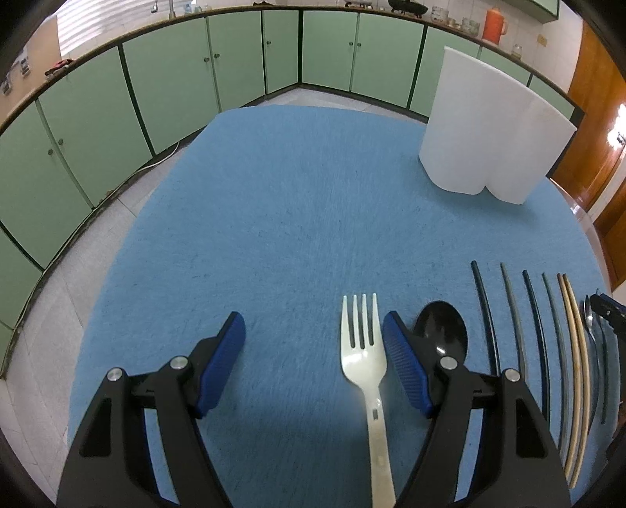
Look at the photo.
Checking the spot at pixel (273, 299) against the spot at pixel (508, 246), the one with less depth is the spot at pixel (273, 299).
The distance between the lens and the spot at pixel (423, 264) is 0.154 m.
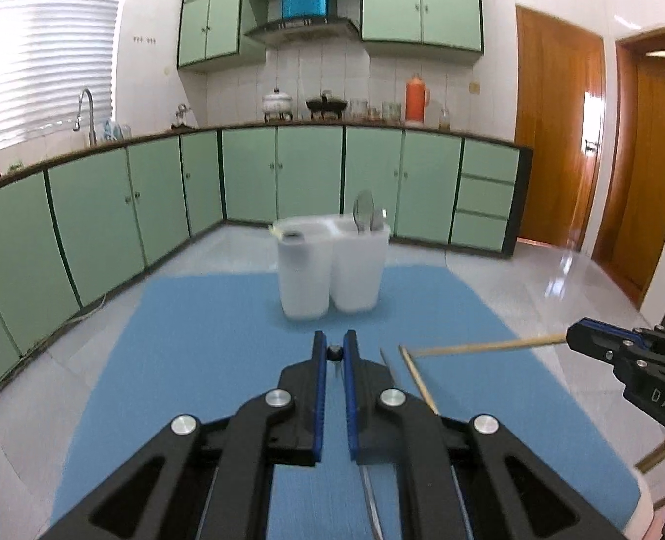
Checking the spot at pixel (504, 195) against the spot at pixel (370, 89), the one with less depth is the spot at pixel (504, 195).
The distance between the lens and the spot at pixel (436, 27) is 1.325 m.
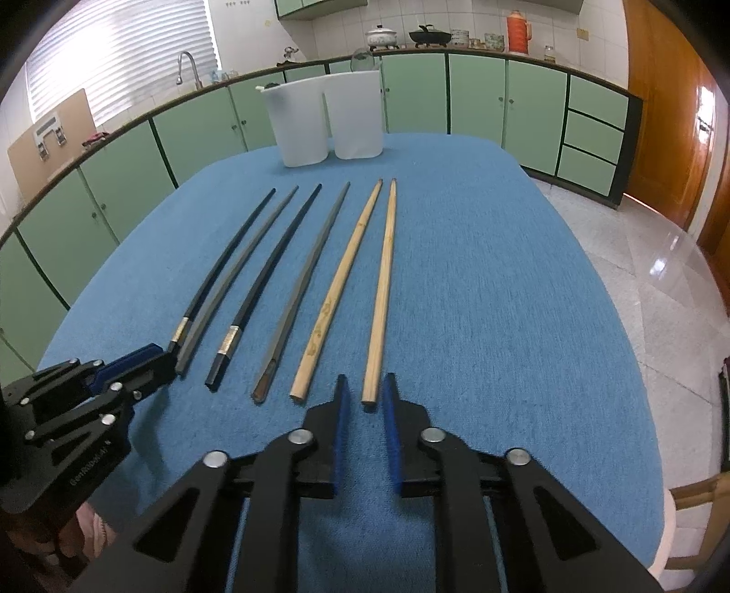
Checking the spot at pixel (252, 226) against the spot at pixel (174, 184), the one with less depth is the spot at pixel (252, 226).
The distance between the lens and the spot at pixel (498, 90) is 1.083 m.
